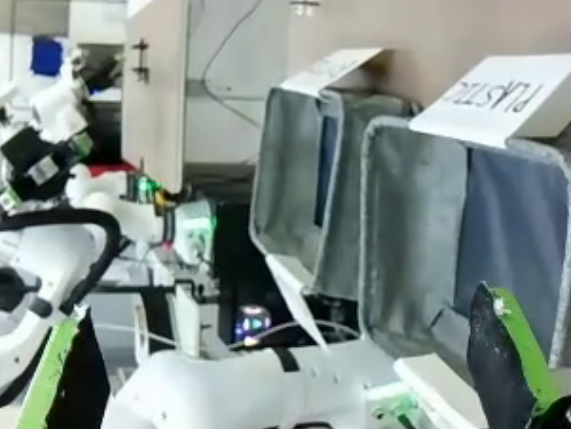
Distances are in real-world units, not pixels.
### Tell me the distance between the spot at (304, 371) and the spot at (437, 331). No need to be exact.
The spot at (304, 371) and the spot at (437, 331) are 209 mm apart.

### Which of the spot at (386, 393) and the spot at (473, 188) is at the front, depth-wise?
Between the spot at (473, 188) and the spot at (386, 393), the nearer to the camera turns out to be the spot at (473, 188).

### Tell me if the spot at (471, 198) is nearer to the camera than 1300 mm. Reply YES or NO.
YES

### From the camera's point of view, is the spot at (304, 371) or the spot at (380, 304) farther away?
In this photo, of the spot at (380, 304) and the spot at (304, 371), the more distant one is the spot at (304, 371).

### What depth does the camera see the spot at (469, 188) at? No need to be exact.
The camera's distance to the spot at (469, 188) comes out to 583 mm.

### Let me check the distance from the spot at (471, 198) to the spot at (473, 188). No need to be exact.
The Euclidean distance from the spot at (471, 198) to the spot at (473, 188) measures 8 mm.

